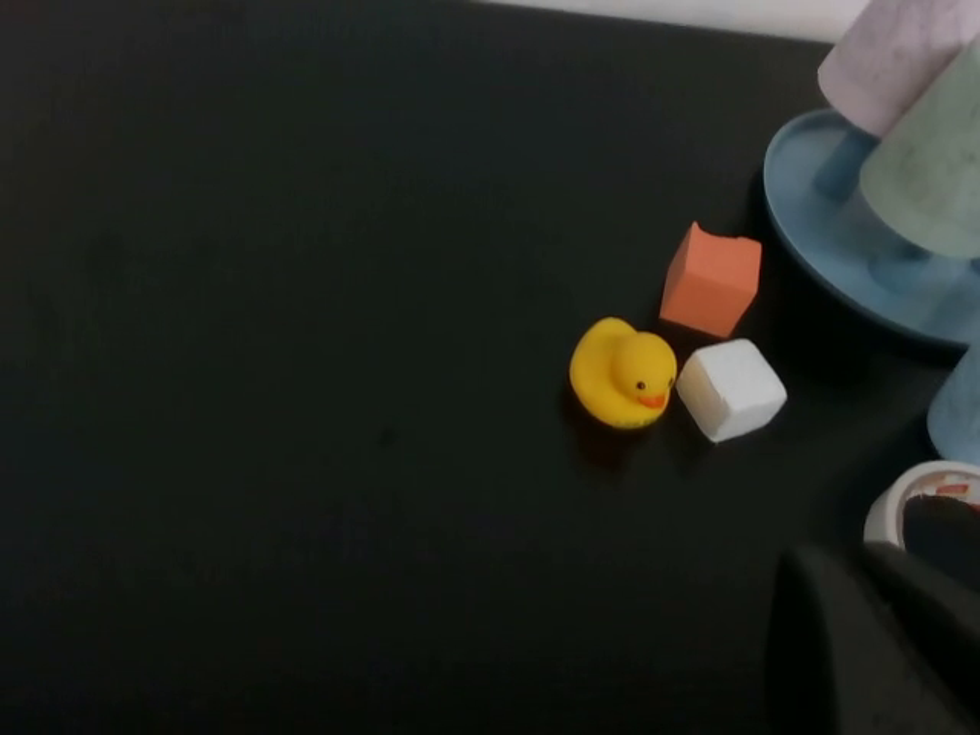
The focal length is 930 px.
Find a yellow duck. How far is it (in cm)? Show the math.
Pixel: (623, 368)
Endpoints: (601, 421), (640, 333)
Span in pixels = sqrt((640 - 601)^2 + (421 - 333)^2) = 96 px
True span ≈ 4.1 cm
Distance = focal length * true span / span in pixels = 930 * 4.1 / 96 = 39.7 cm
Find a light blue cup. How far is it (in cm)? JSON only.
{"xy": [954, 412], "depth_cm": 41.3}
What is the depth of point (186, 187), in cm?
44.5
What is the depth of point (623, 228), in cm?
48.8
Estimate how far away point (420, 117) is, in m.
0.514
